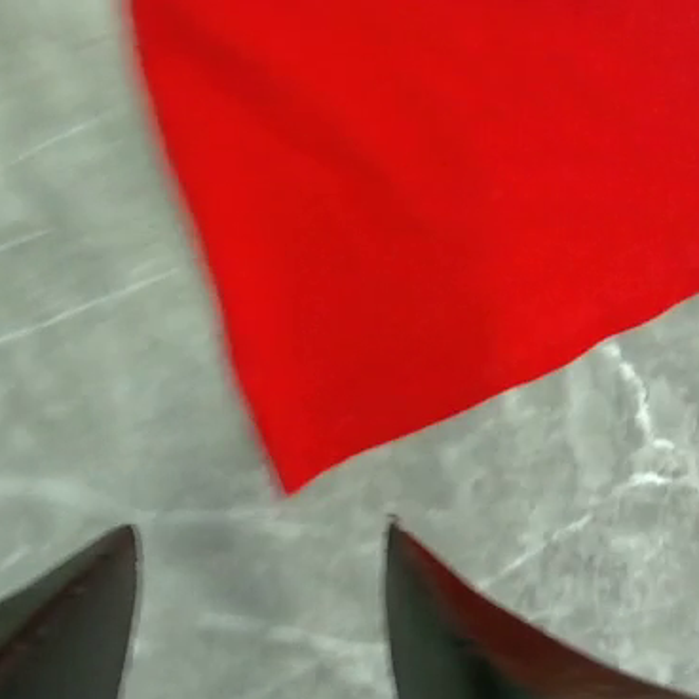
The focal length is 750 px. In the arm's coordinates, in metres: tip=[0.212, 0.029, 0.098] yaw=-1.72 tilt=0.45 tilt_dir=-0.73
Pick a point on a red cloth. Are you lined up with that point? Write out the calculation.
Red cloth: pixel (445, 194)
Spot straight below the gripper: (192, 373)
Gap right in the image ≈ 0.078 m
Gap up in the image ≈ 0.048 m
Image right, in the arm's axes = (cos(yaw), sin(yaw)) = (cos(-1.72), sin(-1.72)) = (-0.149, -0.989)
Image up, in the arm's axes = (-sin(yaw), cos(yaw)) = (0.989, -0.149)
Move = gap right × image right + gap up × image up = 0.078 × (-0.149, -0.989) + 0.048 × (0.989, -0.149) = (0.036, -0.084) m
Target = tip + move = (0.212, 0.029) + (0.036, -0.084) = (0.248, -0.055) m
Distance to move = √(0.036² + (-0.084)²) = 0.091 m
Lined up (within 0.02 m)? 0.091 ≥ 0.02, so no
